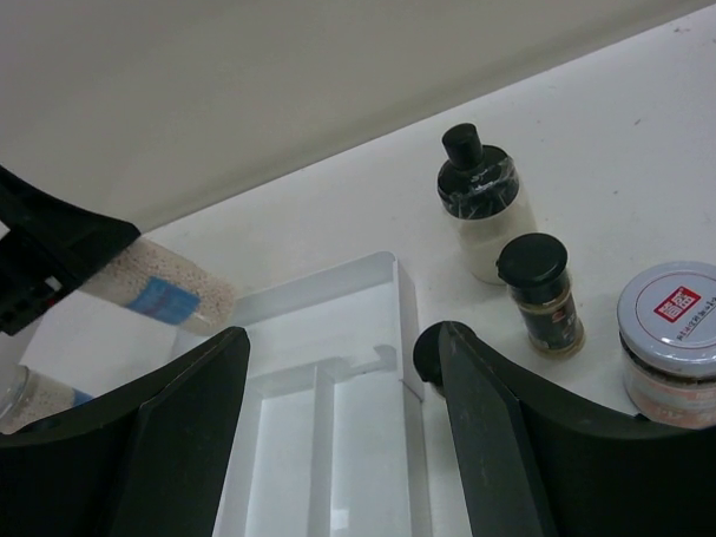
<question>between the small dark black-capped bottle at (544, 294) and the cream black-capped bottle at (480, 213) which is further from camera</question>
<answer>The cream black-capped bottle is farther.</answer>
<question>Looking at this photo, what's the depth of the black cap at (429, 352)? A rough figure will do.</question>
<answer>Depth: 273mm.</answer>
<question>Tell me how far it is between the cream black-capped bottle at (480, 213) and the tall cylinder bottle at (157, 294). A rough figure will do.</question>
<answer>My estimate is 259mm.</answer>
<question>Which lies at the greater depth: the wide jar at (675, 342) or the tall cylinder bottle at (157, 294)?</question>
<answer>The tall cylinder bottle sits farther back.</answer>
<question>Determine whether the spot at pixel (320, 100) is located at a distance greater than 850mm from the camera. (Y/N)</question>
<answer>N</answer>
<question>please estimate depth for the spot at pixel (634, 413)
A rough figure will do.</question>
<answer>It's 297mm away.</answer>
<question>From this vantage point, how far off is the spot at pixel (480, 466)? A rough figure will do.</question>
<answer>Approximately 100mm.</answer>
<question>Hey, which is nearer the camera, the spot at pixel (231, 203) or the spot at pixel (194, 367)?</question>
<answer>That's the spot at pixel (194, 367).</answer>
